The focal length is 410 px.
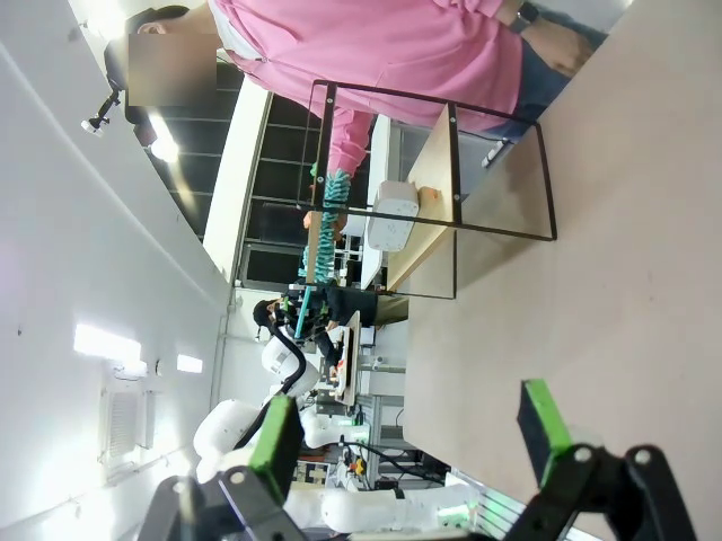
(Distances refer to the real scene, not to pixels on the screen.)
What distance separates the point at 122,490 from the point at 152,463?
2.079 ft

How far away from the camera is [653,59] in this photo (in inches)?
12.04

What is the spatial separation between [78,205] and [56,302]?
56.8 cm

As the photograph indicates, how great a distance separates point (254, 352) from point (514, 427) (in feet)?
15.757

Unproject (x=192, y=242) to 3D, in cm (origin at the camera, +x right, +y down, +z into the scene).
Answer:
(-166.1, -41.5, 402.0)

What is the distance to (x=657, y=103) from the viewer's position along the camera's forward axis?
1.022 ft

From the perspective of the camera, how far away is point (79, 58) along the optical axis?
1542mm

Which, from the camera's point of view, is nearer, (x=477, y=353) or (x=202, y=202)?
(x=477, y=353)

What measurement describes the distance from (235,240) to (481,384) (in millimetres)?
4767

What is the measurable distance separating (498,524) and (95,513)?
262.3cm

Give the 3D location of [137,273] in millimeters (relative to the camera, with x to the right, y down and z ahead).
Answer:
(-1661, -75, 2870)

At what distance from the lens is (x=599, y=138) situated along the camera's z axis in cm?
41.7

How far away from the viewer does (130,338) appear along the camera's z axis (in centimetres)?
283.1

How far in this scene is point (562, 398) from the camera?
452mm

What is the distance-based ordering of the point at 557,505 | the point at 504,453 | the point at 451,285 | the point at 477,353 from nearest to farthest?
1. the point at 557,505
2. the point at 504,453
3. the point at 477,353
4. the point at 451,285

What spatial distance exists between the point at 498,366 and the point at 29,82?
80.52 inches

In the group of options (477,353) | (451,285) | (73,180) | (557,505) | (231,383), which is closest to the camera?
(557,505)

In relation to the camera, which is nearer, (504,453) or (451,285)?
(504,453)

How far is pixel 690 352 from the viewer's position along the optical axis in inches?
10.40

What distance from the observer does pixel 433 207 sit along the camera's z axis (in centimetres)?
55.9

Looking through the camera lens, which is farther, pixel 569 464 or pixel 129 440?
pixel 129 440

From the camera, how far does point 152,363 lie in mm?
3259

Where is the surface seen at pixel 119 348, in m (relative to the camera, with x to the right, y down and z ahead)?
(-1.715, 0.482, 2.657)
